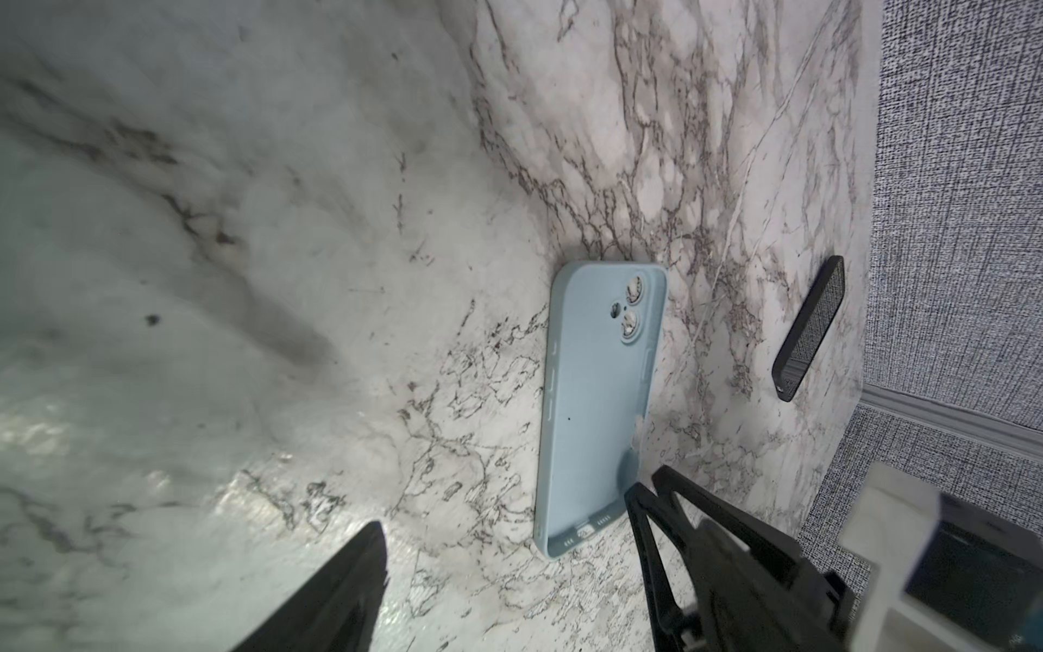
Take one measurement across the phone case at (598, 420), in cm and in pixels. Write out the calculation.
True span ≈ 15.4 cm
Endpoints: (590, 536), (611, 262)
Span in the image = sqrt((611 - 590)^2 + (536 - 262)^2) = 275 px
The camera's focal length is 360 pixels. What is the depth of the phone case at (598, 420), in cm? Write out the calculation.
Depth = focal length * true span / span in the image = 360 * 15.4 / 275 = 20.2 cm
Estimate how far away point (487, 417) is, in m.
0.157
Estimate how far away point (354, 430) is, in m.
0.123
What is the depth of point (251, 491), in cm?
10.8
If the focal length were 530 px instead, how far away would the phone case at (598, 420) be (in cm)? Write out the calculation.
Depth = focal length * true span / span in the image = 530 * 15.4 / 275 = 29.7 cm
